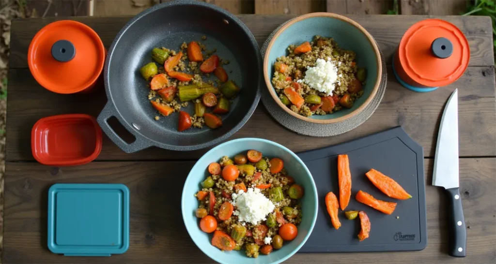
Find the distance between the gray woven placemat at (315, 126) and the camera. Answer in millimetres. Looks like 1036 mm.
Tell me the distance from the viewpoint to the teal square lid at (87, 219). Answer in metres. The depth is 1.032 m.
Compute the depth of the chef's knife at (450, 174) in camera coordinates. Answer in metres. Looks like 1.027 m.
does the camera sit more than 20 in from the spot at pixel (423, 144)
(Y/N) Y
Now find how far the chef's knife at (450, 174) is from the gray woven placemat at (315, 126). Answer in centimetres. It's about 27.7 cm.
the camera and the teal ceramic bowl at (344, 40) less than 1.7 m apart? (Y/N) Y
